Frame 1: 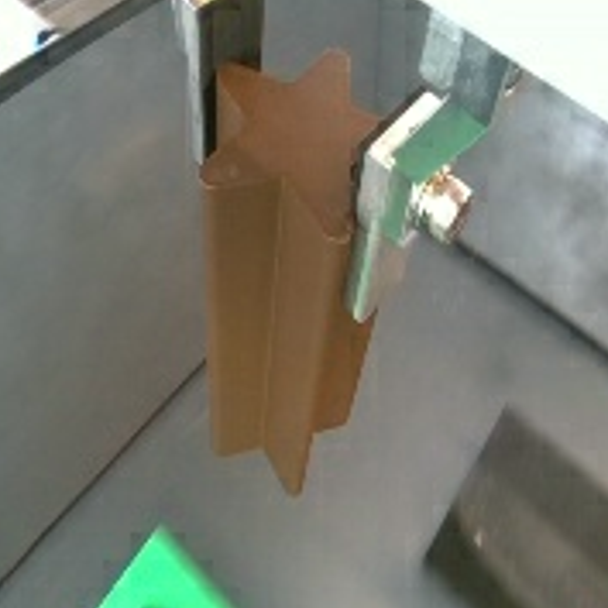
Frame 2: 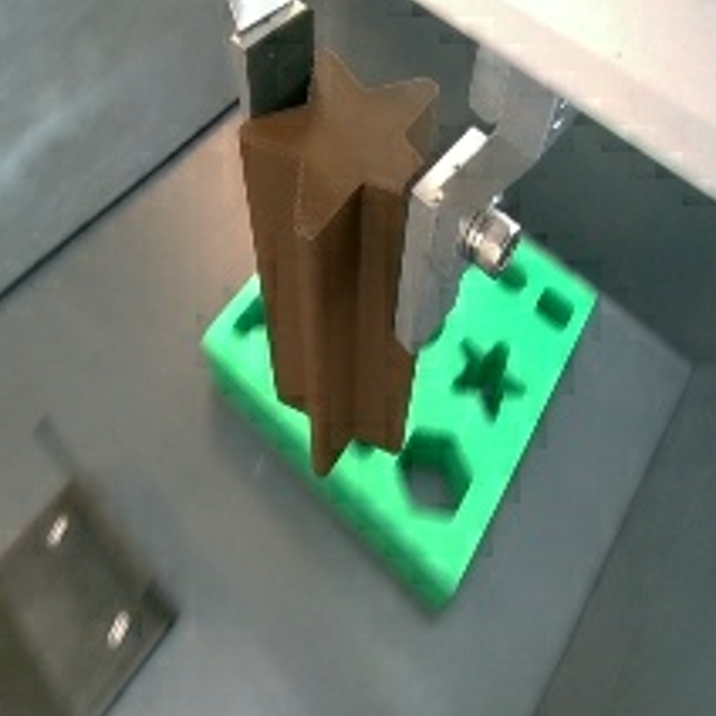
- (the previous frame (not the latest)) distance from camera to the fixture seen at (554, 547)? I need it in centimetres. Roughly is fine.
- 40 cm.
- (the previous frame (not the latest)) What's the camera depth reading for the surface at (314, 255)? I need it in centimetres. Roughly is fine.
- 13 cm.
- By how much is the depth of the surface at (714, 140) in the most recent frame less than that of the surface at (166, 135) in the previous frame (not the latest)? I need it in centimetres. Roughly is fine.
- 36 cm.
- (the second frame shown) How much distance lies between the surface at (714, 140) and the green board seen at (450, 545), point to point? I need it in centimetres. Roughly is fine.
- 31 cm.
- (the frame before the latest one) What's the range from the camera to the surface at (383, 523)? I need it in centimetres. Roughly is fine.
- 41 cm.
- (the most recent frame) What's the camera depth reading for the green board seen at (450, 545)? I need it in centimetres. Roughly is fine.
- 35 cm.
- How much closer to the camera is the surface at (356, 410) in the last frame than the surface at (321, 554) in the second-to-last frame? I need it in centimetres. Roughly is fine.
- 21 cm.
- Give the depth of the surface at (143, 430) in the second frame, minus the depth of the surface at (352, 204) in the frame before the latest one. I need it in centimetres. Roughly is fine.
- 30 cm.
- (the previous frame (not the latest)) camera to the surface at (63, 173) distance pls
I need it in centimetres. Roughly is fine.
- 38 cm.
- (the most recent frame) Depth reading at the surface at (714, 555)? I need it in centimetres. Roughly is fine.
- 36 cm.
